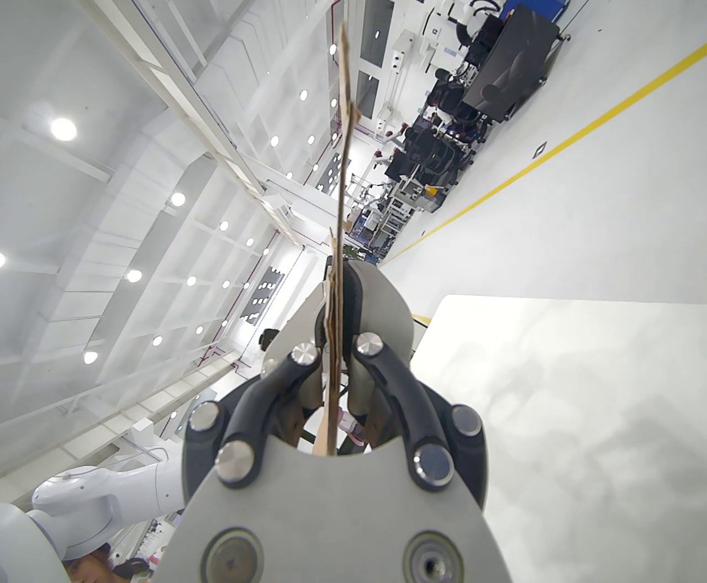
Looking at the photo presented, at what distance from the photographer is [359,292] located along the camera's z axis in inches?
4.17

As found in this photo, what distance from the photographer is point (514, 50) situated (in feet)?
8.29

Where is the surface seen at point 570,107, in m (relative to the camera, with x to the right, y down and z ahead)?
(1.707, -1.277, 1.827)

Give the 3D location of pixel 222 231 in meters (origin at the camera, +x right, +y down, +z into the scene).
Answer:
(-2.869, -1.043, 6.086)

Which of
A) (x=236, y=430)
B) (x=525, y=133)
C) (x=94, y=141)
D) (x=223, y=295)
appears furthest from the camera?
(x=223, y=295)

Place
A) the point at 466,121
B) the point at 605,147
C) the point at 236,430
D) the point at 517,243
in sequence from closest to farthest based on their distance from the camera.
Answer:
the point at 236,430 → the point at 605,147 → the point at 517,243 → the point at 466,121

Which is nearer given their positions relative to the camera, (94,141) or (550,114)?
(550,114)

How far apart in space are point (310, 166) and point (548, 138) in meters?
6.16

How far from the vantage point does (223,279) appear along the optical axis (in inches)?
274.75

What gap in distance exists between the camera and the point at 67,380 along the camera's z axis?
401.1 centimetres

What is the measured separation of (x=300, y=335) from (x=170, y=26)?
4261 millimetres

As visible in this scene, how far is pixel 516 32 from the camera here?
94.51 inches

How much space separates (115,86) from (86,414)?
5.36m

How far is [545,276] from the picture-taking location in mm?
1261

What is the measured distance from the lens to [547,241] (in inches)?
54.19

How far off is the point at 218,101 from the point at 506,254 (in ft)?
14.16

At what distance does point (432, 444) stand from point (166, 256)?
592.2 cm

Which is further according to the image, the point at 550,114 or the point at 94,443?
the point at 94,443

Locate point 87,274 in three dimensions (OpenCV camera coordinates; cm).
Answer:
(-383.2, -2.7, 370.2)

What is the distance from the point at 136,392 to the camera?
526.5cm

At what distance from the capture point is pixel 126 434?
14.758 feet

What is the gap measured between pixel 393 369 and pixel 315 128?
7.66 m

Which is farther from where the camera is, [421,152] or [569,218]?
[421,152]
